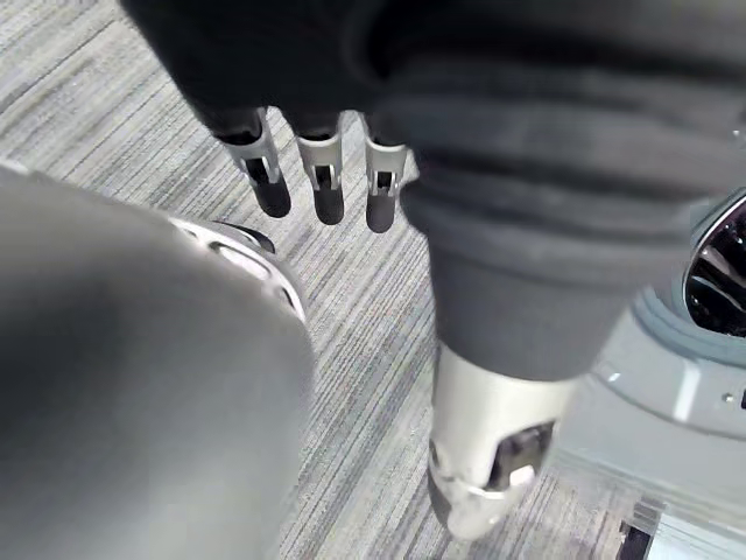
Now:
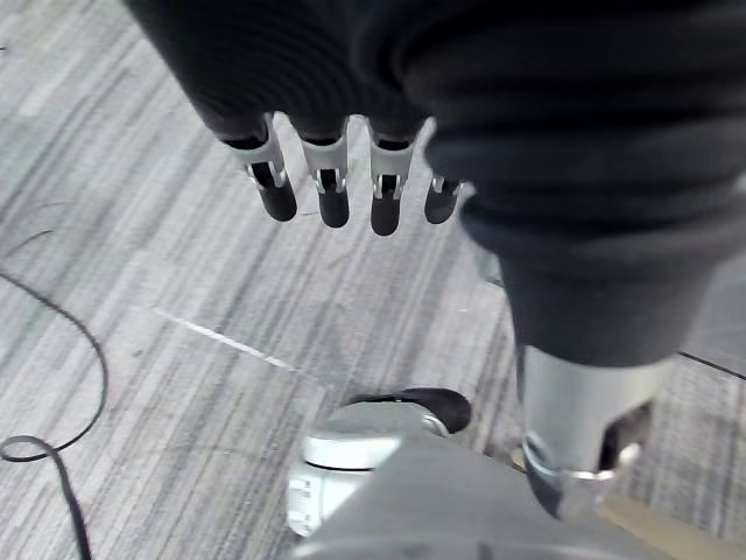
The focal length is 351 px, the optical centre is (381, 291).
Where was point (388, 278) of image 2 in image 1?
[349, 388]
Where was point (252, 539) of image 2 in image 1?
out of view
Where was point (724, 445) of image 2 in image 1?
out of view
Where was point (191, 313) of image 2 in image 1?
hidden
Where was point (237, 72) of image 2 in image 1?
on the gripper
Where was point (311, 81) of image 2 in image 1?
on the gripper
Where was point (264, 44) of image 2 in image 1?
on the gripper
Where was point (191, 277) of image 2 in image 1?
hidden
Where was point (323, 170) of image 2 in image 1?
on the gripper
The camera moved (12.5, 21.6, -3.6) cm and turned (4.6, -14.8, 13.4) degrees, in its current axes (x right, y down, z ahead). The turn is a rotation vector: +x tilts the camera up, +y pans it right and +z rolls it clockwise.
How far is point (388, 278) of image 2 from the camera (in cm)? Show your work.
Same point in image 1: (349, 388)
Lens distortion: small
Corrected for the turn = (349, 388) rotated by (-4.6, 14.8, -13.4) degrees = (468, 415)
Disparity in y = 415 - 278 = 137 px
Pixels from centre = 415 - 291 = 124 px
Depth = (focal length · move down - pixels from centre · move ahead) / disparity = (351 · 21.6 - 124 · (-3.6)) / 137 = (7581.6 - (-446.4)) / 137 = 8028 / 137 = 58.6 cm
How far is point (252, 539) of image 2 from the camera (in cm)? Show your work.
Same point in image 1: out of view, so can't triangulate
Depth ≈ 47.8 cm
